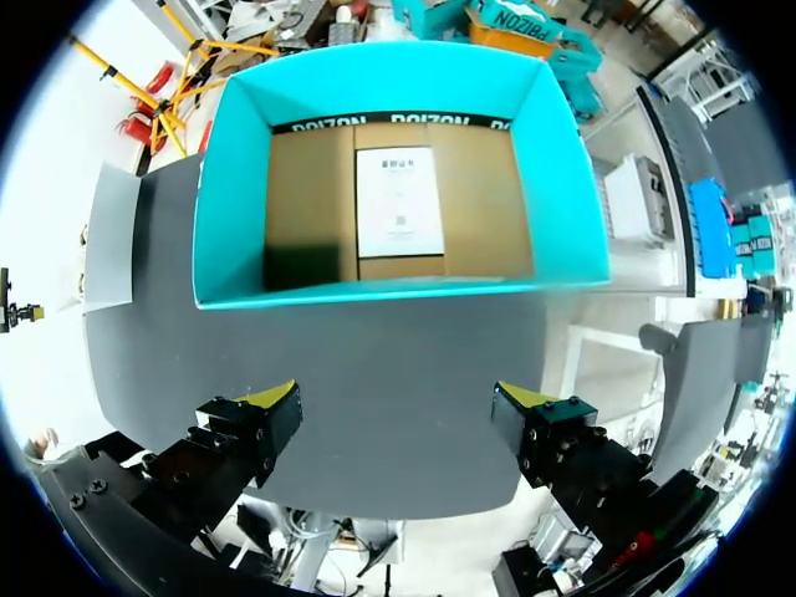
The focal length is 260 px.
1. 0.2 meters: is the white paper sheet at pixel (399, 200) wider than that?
No.
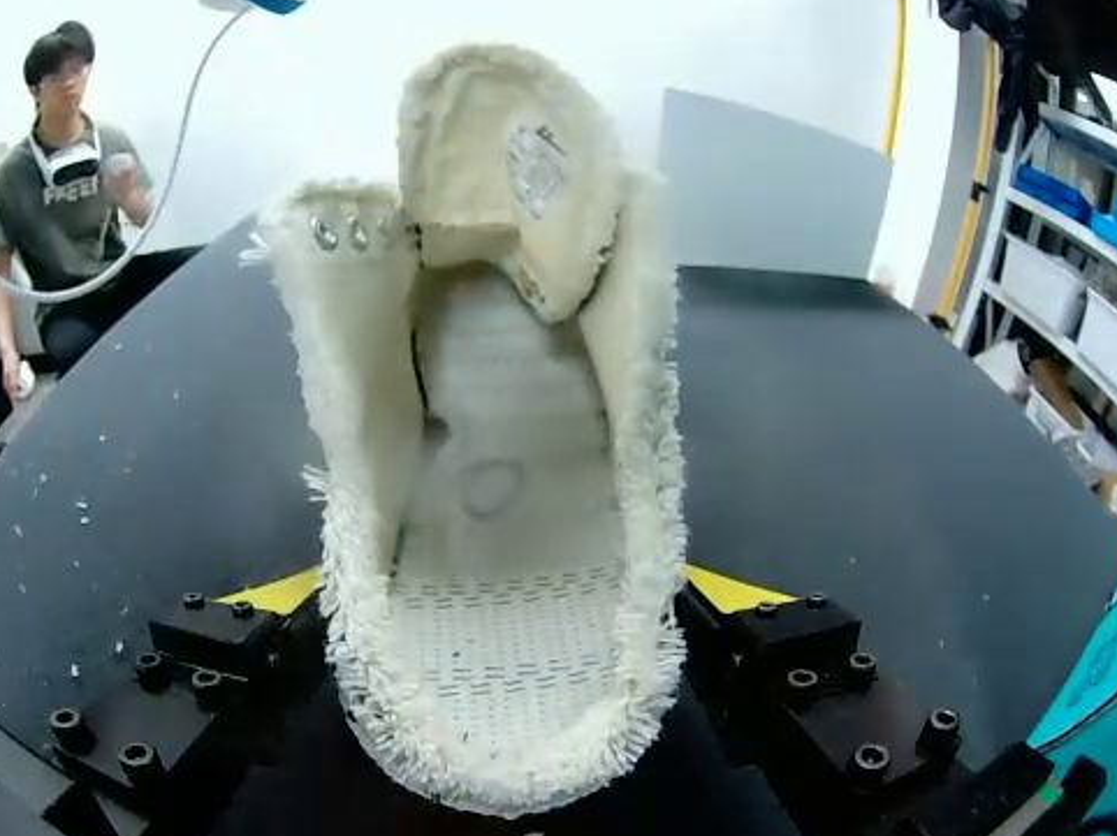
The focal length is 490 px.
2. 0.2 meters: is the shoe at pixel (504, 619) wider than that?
No.
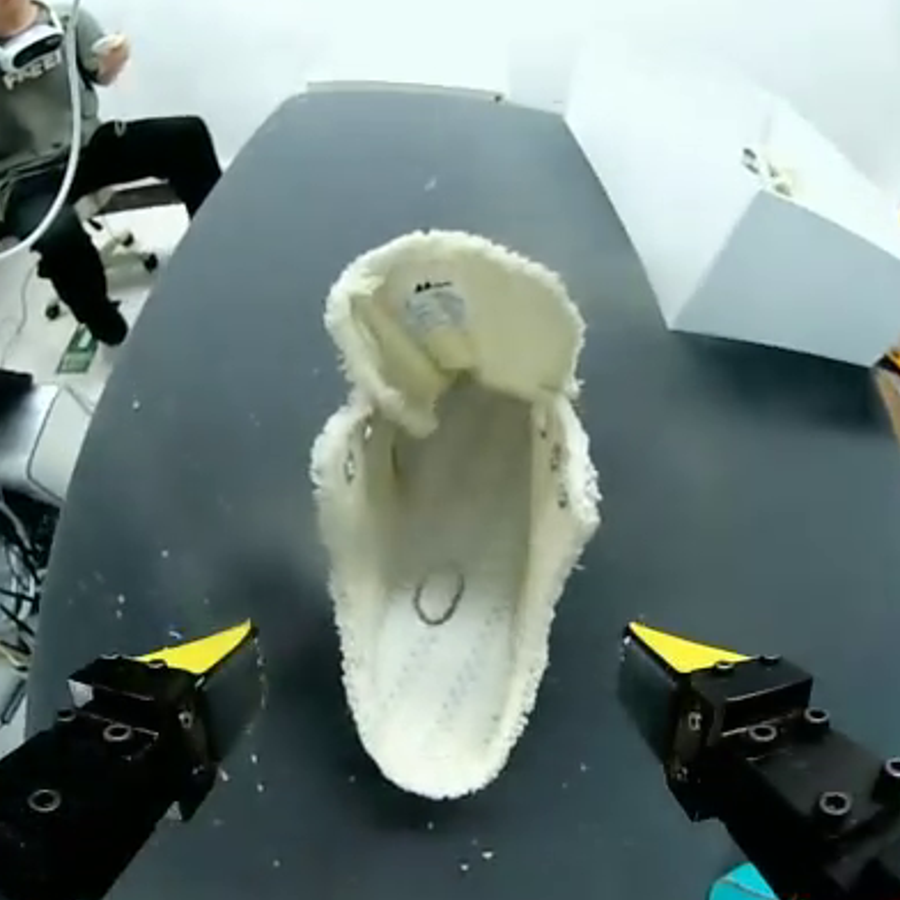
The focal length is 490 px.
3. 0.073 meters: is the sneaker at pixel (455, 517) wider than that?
Yes.
